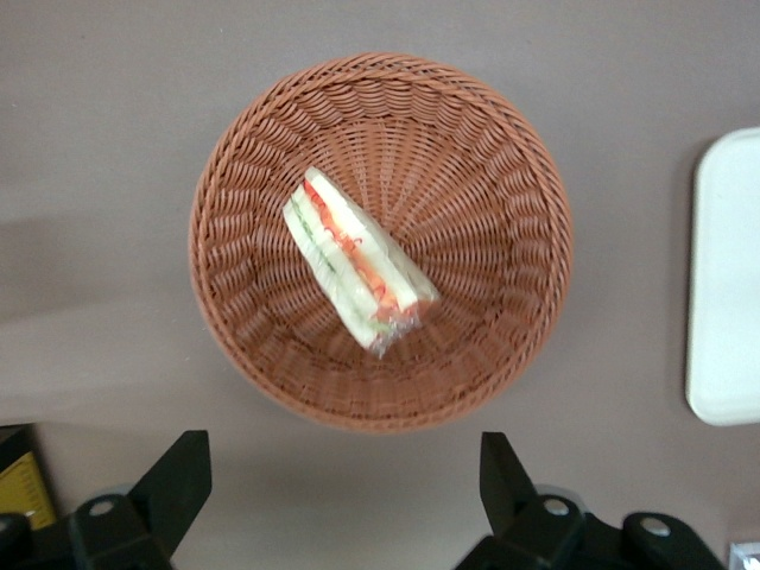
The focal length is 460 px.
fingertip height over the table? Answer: The fingertips are 0.256 metres off the table.
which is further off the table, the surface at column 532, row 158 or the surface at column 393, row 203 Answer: The one that's higher is the surface at column 532, row 158.
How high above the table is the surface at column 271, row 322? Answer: Measured up from the table, the surface at column 271, row 322 is at 0.016 metres.
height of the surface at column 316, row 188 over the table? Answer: Relative to the table, the height of the surface at column 316, row 188 is 0.048 metres.
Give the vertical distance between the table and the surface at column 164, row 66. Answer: The surface at column 164, row 66 is 0.000 metres above the table.
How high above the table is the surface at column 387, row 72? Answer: Measured up from the table, the surface at column 387, row 72 is at 0.060 metres.
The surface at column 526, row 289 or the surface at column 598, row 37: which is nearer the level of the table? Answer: Of the surface at column 526, row 289 and the surface at column 598, row 37, the surface at column 598, row 37 is lower.
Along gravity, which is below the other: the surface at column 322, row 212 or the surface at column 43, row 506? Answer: The one that's lower is the surface at column 43, row 506.
